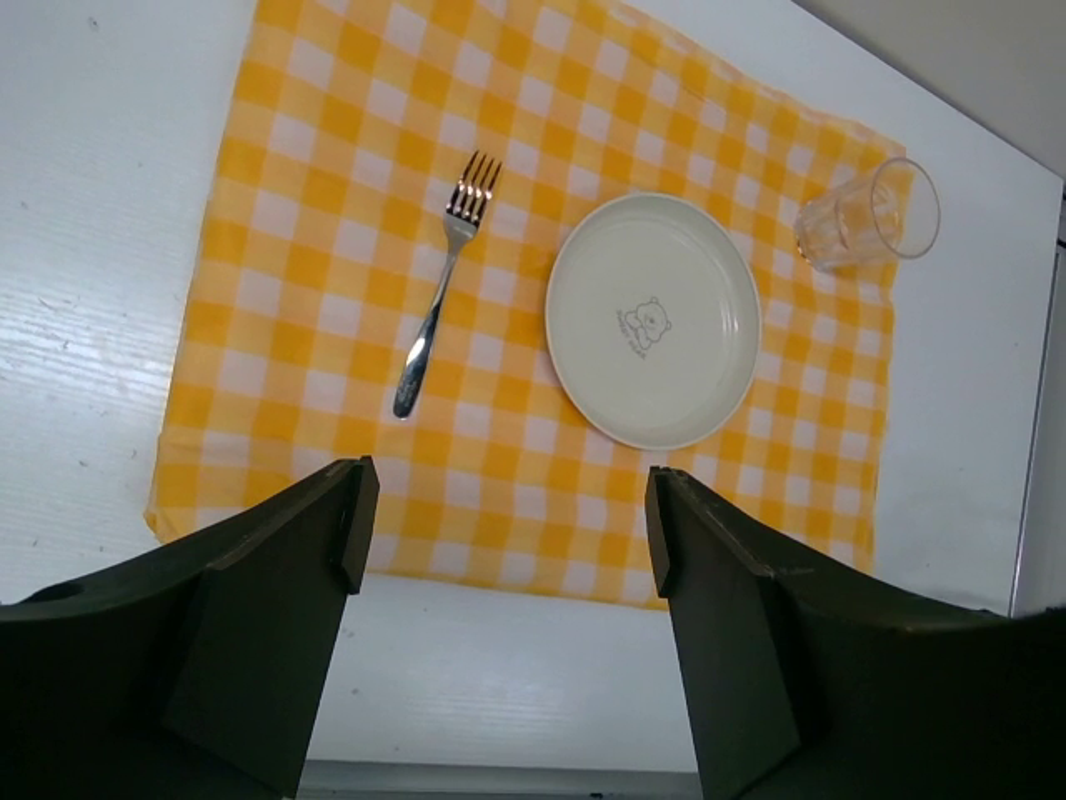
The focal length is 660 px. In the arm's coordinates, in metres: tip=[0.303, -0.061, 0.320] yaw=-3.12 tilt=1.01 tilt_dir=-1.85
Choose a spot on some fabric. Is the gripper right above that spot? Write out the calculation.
Fabric: pixel (368, 99)
Going straight down, the gripper lands at: (328, 456)
Error right in the picture ≈ 0.017 m
Error up in the picture ≈ 0.238 m
Picture right, in the arm's axes = (cos(yaw), sin(yaw)) = (cos(-3.12), sin(-3.12)) = (-1.000, -0.022)
Picture up, in the arm's axes = (-sin(yaw), cos(yaw)) = (0.022, -1.000)
Move = error right × picture right + error up × picture up = 0.017 × (-1.000, -0.022) + 0.238 × (0.022, -1.000) = (-0.012, -0.238) m
New position = tip + move = (0.303, -0.061) + (-0.012, -0.238) = (0.291, -0.299) m
Length of the move = √((-0.012)² + (-0.238)²) = 0.238 m
Lined up (within 0.02 m)? 0.238 ≥ 0.02, so no
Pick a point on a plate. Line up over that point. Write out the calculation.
Plate: pixel (653, 320)
Going straight down, the gripper lands at: (328, 456)
Error right in the picture ≈ 0.246 m
Error up in the picture ≈ 0.109 m
Picture right, in the arm's axes = (cos(yaw), sin(yaw)) = (cos(-3.12), sin(-3.12)) = (-1.000, -0.022)
Picture up, in the arm's axes = (-sin(yaw), cos(yaw)) = (0.022, -1.000)
Move = error right × picture right + error up × picture up = 0.246 × (-1.000, -0.022) + 0.109 × (0.022, -1.000) = (-0.244, -0.114) m
New position = tip + move = (0.303, -0.061) + (-0.244, -0.114) = (0.059, -0.175) m
Length of the move = √((-0.244)² + (-0.114)²) = 0.269 m
Lined up before moving (within 0.02 m)? 0.269 ≥ 0.02, so no
